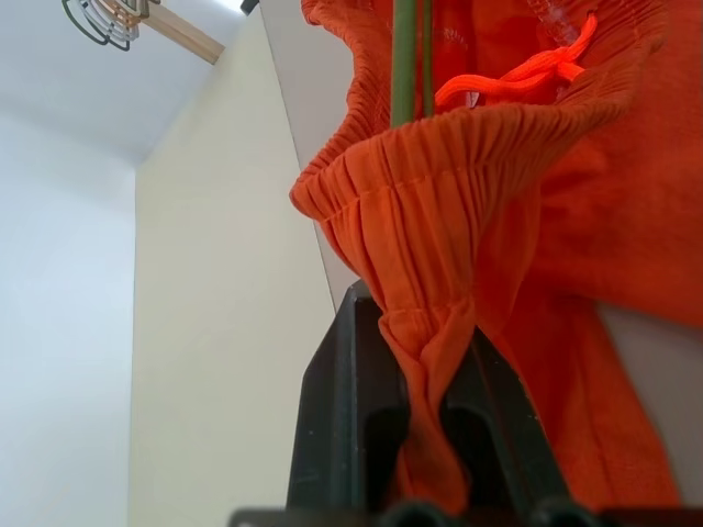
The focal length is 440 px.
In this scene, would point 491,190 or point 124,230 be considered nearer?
point 491,190

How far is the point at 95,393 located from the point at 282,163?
1.291 feet

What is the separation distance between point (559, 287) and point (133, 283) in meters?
0.662

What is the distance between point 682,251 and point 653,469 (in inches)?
3.34

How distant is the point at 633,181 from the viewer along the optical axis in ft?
0.611

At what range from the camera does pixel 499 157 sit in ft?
0.205

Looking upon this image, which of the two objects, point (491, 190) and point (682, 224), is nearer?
point (491, 190)

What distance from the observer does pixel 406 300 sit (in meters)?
0.062

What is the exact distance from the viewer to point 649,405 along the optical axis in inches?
6.83

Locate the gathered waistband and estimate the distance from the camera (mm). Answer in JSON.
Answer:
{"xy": [441, 177], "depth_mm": 60}

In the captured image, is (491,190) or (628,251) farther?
(628,251)

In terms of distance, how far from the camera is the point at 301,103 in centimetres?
47.2

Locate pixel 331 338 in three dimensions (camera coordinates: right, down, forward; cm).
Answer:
(-0.3, 1.1, 6.7)

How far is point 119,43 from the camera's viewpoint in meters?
0.549

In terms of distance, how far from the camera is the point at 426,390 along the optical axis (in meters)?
0.060

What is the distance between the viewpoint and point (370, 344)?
0.064 m

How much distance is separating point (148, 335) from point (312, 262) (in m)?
0.367

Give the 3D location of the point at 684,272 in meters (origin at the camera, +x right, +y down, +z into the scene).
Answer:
(0.131, 0.003, 0.167)
